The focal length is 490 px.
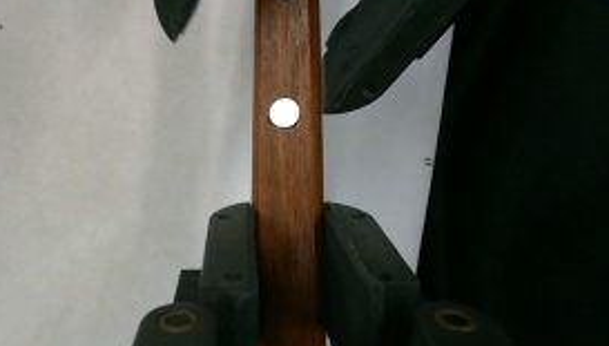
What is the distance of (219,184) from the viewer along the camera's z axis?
0.502 feet

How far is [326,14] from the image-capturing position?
16.7 centimetres

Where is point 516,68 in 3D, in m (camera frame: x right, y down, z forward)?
(0.083, -0.041, 0.205)

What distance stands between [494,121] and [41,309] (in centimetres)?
18.1

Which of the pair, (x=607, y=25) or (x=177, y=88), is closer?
(x=177, y=88)

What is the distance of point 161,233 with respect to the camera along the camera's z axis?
0.147m

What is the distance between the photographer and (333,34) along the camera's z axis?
0.125m

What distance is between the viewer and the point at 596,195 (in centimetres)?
19.6

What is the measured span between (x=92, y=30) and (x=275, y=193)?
3.98 inches

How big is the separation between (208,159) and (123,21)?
0.052 meters

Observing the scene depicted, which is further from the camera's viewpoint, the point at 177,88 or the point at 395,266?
the point at 177,88

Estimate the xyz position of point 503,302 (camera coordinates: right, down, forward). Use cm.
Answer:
(7.9, 5.2, 20.1)

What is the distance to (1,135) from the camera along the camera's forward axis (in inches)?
5.55

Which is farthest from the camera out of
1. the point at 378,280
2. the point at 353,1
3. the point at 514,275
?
the point at 514,275

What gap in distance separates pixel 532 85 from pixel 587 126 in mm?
25

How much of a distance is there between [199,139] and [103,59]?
0.130 ft

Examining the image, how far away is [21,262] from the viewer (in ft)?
0.451

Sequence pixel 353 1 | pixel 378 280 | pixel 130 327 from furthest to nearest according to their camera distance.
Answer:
pixel 353 1 → pixel 130 327 → pixel 378 280

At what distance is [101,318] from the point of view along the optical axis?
0.460 feet

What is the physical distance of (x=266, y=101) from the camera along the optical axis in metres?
0.088

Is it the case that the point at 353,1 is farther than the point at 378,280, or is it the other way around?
the point at 353,1

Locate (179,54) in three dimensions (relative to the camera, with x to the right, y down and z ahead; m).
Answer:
(-0.040, -0.038, 0.155)

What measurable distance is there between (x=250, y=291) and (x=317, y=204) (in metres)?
0.027
